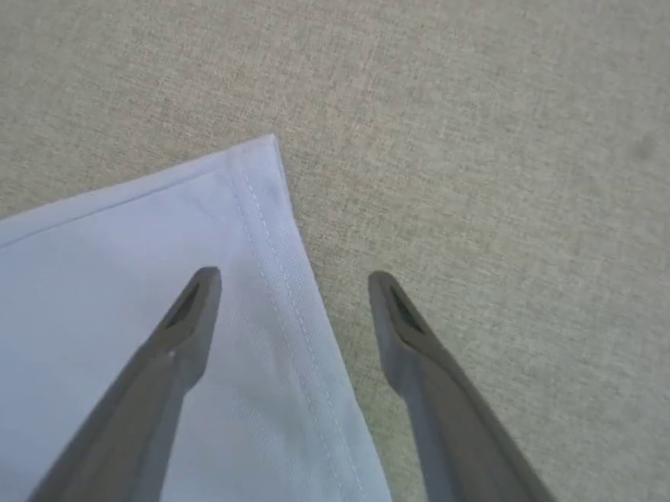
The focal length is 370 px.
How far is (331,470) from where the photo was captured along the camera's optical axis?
4.83 inches

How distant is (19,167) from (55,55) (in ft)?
0.15

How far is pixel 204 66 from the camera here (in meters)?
0.13

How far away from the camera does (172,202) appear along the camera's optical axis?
12.4cm

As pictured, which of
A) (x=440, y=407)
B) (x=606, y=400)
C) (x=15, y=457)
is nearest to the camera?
(x=440, y=407)

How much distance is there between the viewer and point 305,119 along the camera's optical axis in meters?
0.14

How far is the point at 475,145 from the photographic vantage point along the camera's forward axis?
5.59 inches

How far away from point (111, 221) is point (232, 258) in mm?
45

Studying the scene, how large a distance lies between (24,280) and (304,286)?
9.9 cm

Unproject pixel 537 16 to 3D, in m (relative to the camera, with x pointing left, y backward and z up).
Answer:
(-0.079, -0.154, 0.092)

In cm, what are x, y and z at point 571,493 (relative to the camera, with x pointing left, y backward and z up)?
(-7.7, -13.3, -8.0)

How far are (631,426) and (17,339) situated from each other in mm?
211

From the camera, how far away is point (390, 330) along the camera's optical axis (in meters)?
0.09

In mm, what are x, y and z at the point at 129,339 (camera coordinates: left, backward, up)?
(69, -119, -30)

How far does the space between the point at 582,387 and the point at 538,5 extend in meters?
0.14

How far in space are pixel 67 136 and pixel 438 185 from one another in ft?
0.45

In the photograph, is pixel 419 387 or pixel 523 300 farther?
pixel 523 300

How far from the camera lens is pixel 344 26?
0.469ft

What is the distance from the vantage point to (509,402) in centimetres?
13.3

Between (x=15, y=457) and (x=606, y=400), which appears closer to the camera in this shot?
(x=15, y=457)

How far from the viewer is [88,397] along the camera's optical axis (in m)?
0.12

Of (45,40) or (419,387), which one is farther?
(45,40)

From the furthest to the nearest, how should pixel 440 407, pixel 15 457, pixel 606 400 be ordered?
pixel 606 400 > pixel 15 457 > pixel 440 407
